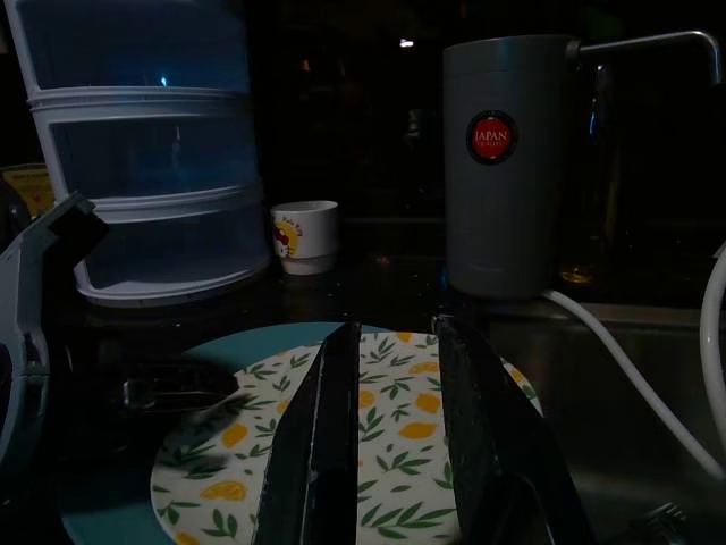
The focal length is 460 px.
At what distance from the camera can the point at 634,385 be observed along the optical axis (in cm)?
33.6

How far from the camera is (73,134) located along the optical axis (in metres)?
0.462

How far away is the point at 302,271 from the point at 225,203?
12.2cm

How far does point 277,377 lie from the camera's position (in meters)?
0.300

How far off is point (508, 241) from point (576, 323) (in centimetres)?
10.7

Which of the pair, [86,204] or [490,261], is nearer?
[86,204]

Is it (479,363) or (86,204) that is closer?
(479,363)

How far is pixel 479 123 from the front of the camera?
16.41 inches

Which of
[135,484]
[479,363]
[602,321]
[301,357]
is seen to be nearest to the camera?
[479,363]

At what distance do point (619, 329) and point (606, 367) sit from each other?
7.6 centimetres

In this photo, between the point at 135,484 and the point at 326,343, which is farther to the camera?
the point at 135,484

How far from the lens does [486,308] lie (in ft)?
1.502

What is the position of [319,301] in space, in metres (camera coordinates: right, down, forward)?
(-0.043, 0.039, 0.478)

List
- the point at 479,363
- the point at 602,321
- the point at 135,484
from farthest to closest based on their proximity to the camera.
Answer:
the point at 602,321 > the point at 135,484 > the point at 479,363

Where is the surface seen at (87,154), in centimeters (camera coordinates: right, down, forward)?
(-28.0, -11.1, 46.9)

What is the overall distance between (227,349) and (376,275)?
0.825 ft

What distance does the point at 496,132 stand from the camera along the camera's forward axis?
1.347 ft

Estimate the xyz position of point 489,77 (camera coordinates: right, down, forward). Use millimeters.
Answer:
(114, -164, 405)

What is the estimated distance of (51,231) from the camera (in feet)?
0.756

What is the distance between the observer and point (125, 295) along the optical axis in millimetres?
484

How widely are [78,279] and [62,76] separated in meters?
0.210

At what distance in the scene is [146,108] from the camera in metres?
0.447

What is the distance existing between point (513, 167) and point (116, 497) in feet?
1.232
